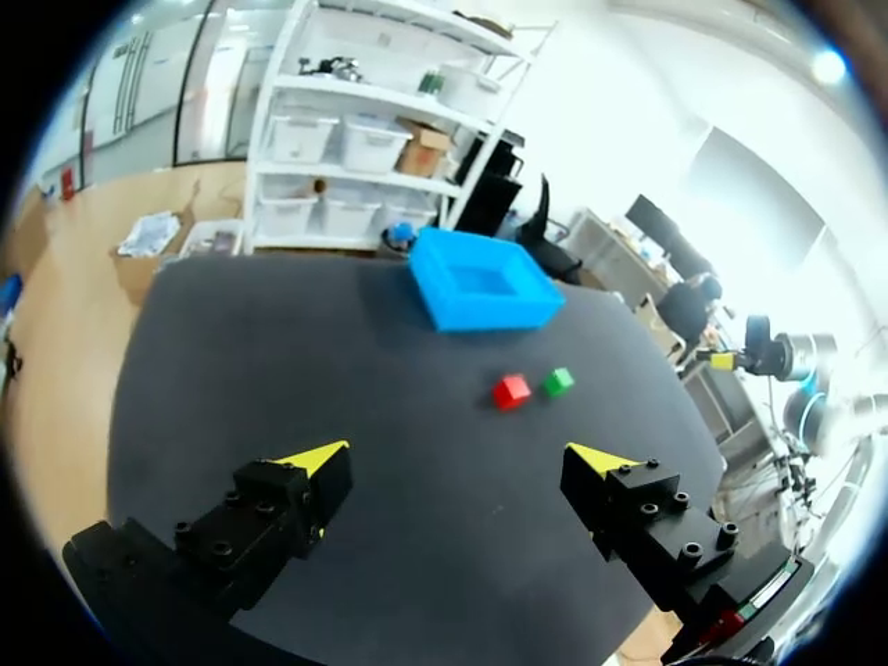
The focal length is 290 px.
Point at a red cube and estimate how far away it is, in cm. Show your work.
Location: (514, 391)
Endpoints: (494, 400), (526, 383)
Apparent span = sqrt((526 - 494)^2 + (400 - 383)^2) = 36 px
Actual span: about 4.6 cm
Distance from the camera = focal length * actual span / apparent span = 290 * 4.6 / 36 = 37.1 cm
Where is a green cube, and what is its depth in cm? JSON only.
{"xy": [557, 385], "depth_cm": 40.6}
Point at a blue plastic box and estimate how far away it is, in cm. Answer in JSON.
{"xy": [482, 283], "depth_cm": 53.3}
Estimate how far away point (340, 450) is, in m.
0.10
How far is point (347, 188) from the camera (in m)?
1.35
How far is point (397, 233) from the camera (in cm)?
142.2
